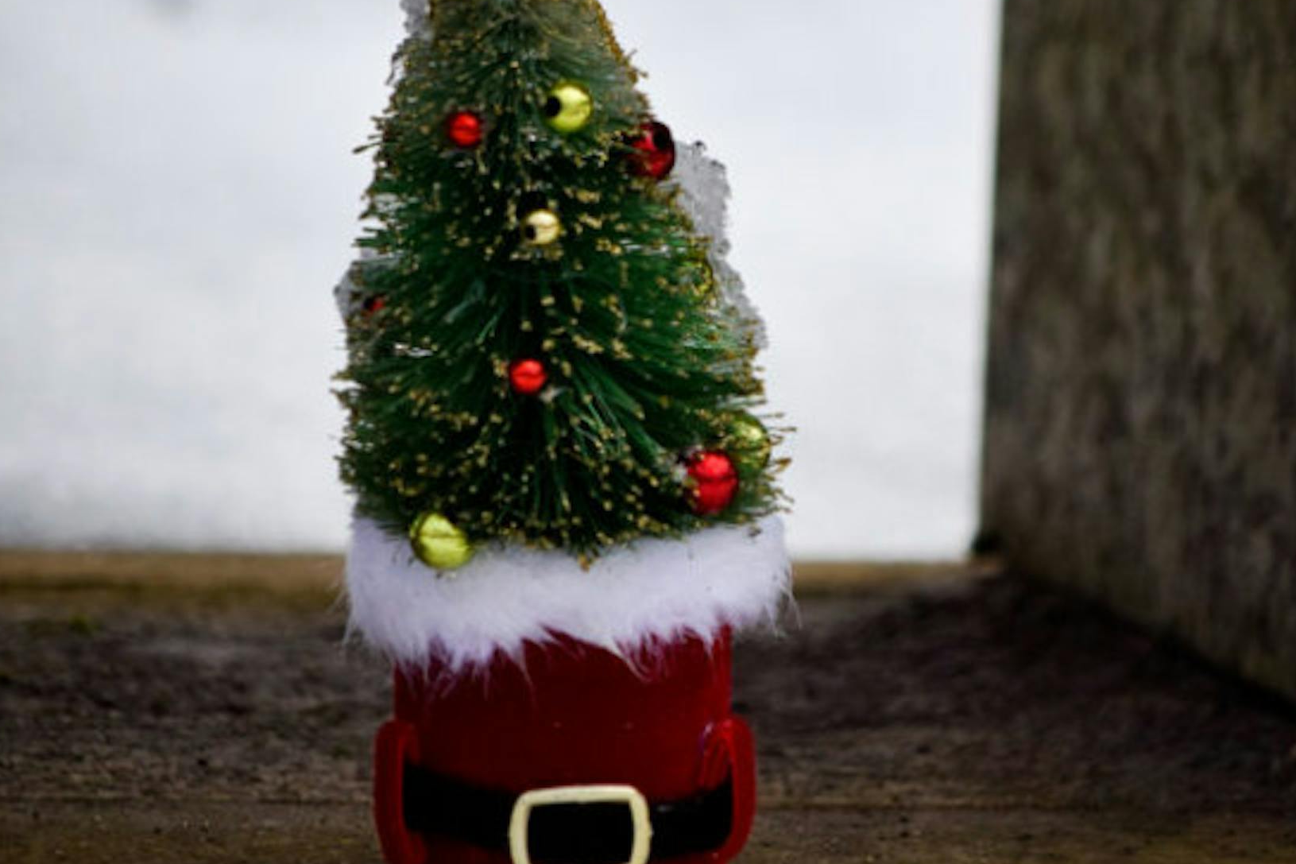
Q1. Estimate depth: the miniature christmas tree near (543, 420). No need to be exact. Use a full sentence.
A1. The photo places the miniature christmas tree near (543, 420) at a depth of 40 centimeters.

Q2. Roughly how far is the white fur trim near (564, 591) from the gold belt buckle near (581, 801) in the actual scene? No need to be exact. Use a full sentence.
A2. The white fur trim near (564, 591) and the gold belt buckle near (581, 801) sit about 2 centimeters from each other.

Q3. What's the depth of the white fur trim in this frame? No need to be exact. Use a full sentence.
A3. Seen from the camera, the white fur trim lies at a depth of 40 centimeters.

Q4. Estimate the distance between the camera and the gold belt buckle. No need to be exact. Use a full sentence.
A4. The distance from the camera to the gold belt buckle is 40 centimeters.

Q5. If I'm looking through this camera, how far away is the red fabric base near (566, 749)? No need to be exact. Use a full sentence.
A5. The red fabric base near (566, 749) lies at roughly 40 centimeters from the camera.

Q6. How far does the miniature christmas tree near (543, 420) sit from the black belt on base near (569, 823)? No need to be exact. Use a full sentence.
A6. From the black belt on base near (569, 823) to the miniature christmas tree near (543, 420) it is 4 centimeters.

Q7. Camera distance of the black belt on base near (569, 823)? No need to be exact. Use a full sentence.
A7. The black belt on base near (569, 823) sits 40 centimeters from the camera.

